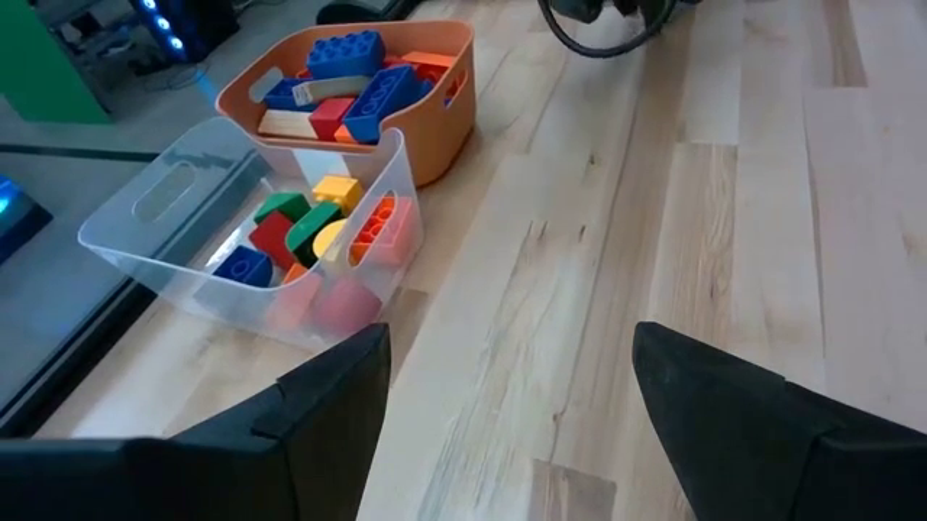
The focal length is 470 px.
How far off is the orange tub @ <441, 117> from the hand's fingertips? The straight-line distance between the gripper tips and the orange tub @ <441, 117> is 28.1 centimetres.
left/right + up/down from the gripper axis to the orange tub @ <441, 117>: To center the orange tub @ <441, 117> on the tool axis, the gripper moves 3.2 centimetres left and 3.8 centimetres up.
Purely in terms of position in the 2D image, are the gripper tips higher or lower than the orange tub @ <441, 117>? In the 2D image, the gripper tips appear lower than the orange tub @ <441, 117>.
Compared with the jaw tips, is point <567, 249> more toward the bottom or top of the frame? Point <567, 249> is closer to the top edge than the jaw tips.
